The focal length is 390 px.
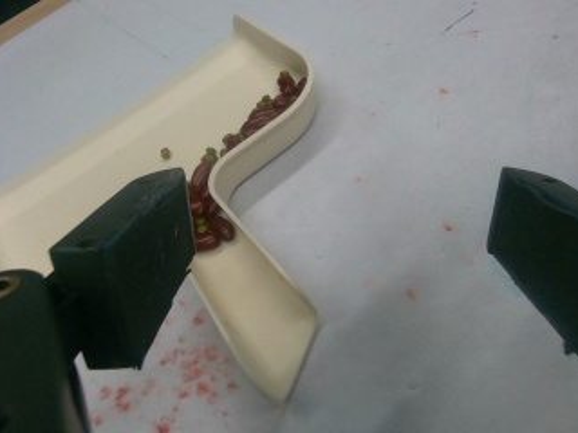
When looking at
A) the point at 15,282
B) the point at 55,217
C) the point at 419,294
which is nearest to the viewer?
the point at 15,282

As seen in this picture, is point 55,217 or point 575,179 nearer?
point 575,179

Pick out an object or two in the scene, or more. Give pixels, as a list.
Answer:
- dustpan [109,184]
- beans [214,204]

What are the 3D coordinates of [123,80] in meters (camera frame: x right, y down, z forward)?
(-0.102, -0.085, 0.253)

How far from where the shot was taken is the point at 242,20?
0.22 meters

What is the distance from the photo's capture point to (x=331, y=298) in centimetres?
13.9

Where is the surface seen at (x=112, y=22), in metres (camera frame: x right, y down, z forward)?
(-0.128, -0.143, 0.298)

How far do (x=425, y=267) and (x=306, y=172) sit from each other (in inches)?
2.63

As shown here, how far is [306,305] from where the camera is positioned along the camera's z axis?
0.14 metres

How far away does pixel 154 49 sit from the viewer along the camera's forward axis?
262 millimetres

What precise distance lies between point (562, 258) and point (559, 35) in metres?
0.15

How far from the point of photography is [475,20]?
0.637 feet

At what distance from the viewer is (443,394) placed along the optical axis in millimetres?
113

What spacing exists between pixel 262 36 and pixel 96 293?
0.18 m

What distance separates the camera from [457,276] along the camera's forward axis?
130 mm

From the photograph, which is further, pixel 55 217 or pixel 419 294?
pixel 55 217

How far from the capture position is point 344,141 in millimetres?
176

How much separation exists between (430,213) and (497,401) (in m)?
0.07
